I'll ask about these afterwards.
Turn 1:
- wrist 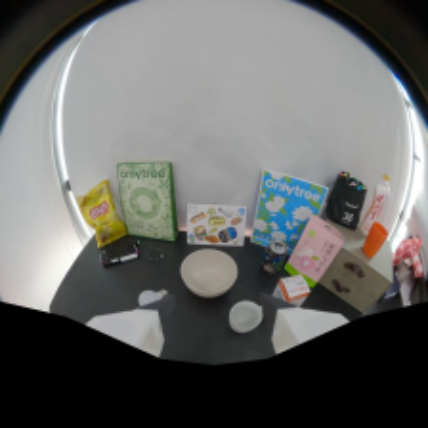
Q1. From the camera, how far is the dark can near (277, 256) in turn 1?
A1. 44.1 cm.

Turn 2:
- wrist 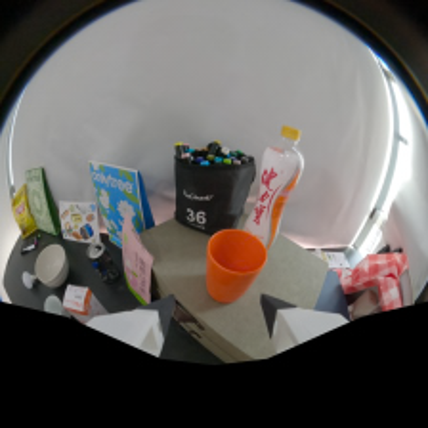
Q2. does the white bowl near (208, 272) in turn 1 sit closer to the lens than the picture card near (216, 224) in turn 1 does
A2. Yes.

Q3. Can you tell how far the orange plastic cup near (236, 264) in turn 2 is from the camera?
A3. 25.4 cm.

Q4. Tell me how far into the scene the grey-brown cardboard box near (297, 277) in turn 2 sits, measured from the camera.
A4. 27.3 cm.

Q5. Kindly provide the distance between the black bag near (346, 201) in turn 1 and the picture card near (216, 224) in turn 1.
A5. 45.6 cm.

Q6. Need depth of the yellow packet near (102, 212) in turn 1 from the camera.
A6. 51.5 cm.

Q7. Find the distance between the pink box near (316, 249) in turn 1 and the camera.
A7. 42.0 cm.

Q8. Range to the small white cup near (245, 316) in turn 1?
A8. 35.0 cm.

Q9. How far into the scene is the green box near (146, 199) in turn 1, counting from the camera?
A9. 53.5 cm.

